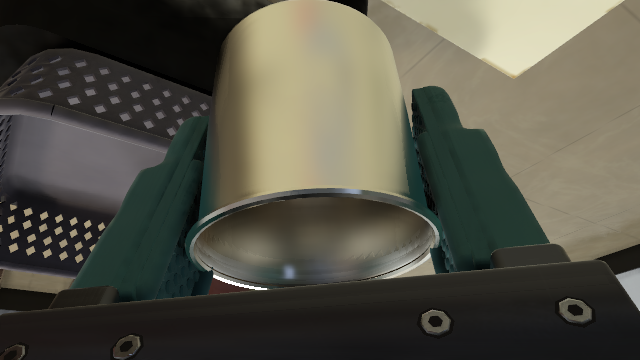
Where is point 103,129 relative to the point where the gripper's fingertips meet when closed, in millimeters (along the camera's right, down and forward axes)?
(-116, -13, 92)

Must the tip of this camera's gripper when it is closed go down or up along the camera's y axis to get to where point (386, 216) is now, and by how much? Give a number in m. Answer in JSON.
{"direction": "down", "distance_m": 0.025}

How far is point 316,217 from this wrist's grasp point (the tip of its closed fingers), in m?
0.027

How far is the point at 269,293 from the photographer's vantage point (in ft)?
0.225

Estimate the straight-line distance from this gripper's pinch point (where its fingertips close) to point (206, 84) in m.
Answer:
0.198

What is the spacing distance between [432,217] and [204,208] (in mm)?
52

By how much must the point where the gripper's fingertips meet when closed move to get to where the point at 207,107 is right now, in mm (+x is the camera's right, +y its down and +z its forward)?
(-77, -36, 160)

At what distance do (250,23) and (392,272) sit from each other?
8.2 centimetres

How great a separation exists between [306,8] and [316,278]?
0.263 ft

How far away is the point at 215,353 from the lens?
0.201ft

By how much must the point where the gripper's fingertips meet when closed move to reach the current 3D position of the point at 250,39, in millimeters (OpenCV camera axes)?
(-17, -24, -32)

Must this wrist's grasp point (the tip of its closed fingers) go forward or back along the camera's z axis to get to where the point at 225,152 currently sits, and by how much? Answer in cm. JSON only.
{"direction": "back", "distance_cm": 4.7}

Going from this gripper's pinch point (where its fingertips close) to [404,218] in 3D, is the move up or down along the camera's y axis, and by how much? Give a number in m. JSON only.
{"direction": "down", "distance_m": 0.025}

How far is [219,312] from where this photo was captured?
0.067m

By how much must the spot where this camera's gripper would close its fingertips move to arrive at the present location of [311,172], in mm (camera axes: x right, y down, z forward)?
(0, 12, -59)

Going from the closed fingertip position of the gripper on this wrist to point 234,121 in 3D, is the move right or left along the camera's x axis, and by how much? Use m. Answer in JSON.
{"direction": "left", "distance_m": 0.019}

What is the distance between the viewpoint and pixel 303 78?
0.107m

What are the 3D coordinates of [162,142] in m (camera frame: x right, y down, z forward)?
(-0.091, -0.022, 0.261)

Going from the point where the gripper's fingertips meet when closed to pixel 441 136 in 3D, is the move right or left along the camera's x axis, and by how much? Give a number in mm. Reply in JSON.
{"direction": "right", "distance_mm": 33}

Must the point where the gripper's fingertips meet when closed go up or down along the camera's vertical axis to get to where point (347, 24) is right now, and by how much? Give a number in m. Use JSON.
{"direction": "up", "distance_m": 0.028}
